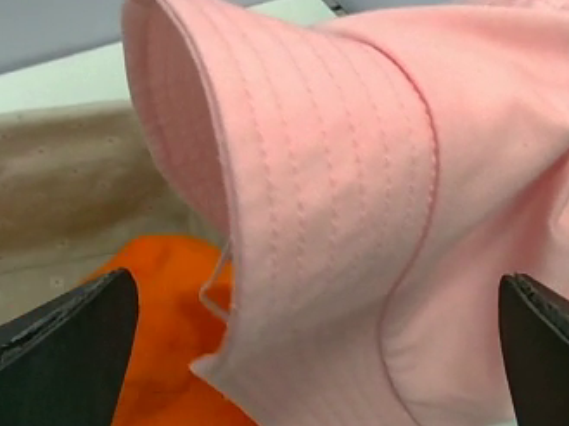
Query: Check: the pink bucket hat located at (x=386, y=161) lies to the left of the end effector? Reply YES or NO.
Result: NO
